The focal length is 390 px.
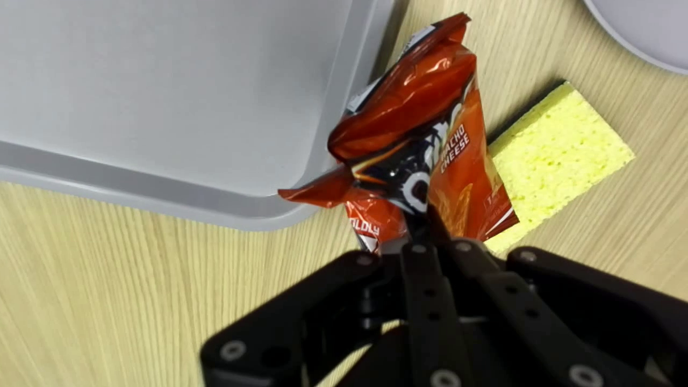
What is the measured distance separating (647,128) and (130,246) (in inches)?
14.90

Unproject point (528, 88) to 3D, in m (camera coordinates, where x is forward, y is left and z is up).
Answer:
(0.239, -0.110, 0.061)

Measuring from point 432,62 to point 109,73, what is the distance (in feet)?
0.622

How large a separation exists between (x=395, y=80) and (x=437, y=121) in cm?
2.2

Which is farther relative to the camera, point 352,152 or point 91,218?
point 91,218

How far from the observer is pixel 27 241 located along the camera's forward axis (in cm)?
30.4

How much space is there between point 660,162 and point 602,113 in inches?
2.52

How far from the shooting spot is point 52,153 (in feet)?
0.841

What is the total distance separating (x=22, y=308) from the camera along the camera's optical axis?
1.141 feet

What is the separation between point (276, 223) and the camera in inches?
10.78

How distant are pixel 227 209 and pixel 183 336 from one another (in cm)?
17.8

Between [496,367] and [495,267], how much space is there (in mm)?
36

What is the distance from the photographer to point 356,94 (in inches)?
8.66

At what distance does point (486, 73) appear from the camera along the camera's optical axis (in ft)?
0.767

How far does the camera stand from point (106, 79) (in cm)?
23.0

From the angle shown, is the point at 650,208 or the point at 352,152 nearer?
the point at 352,152

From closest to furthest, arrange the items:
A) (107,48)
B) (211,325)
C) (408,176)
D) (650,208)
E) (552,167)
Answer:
(408,176) → (107,48) → (552,167) → (650,208) → (211,325)

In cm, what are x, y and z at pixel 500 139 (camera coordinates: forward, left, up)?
(24.8, -9.6, 3.1)

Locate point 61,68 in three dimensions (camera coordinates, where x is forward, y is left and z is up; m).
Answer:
(0.226, 0.165, 0.070)

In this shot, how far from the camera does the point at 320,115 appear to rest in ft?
0.801

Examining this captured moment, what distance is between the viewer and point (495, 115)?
0.249 m

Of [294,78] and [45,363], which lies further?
[45,363]

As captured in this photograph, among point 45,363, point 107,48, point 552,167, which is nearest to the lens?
point 107,48
